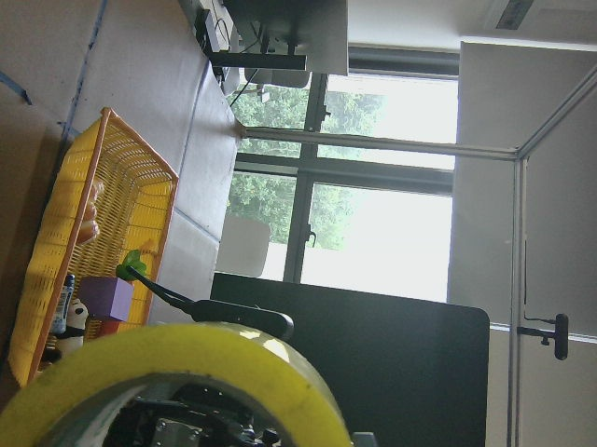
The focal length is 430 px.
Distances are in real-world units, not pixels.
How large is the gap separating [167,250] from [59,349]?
0.43 meters

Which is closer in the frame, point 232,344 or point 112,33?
point 232,344

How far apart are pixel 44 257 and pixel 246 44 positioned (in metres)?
0.98

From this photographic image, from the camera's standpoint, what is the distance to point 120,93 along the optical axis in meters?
0.75

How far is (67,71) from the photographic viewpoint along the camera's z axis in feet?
2.01

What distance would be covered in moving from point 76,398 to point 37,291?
20.43 inches

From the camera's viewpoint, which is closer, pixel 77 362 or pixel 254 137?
pixel 77 362

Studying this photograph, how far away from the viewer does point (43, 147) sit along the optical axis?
0.58m

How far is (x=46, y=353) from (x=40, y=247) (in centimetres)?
15.5

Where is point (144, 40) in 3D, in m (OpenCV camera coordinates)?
(-0.288, -0.346, 0.807)

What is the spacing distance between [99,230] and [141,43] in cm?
35.6

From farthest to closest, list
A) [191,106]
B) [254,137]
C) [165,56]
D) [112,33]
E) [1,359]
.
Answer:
[254,137], [191,106], [165,56], [112,33], [1,359]

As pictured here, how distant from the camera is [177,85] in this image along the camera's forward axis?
38.20 inches

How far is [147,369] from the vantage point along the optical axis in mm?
117

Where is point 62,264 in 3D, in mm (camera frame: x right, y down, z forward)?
(-299, 48, 549)

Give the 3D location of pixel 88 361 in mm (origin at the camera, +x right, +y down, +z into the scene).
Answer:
(-57, 37, 117)

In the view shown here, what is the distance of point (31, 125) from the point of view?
0.56m

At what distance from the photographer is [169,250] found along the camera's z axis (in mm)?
1025

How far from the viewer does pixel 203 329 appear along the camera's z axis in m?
0.12

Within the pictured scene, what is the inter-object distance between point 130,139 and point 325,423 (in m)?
0.67

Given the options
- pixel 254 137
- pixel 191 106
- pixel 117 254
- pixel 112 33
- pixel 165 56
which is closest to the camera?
pixel 112 33

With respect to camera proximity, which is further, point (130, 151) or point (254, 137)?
point (254, 137)

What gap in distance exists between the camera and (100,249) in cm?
73.0
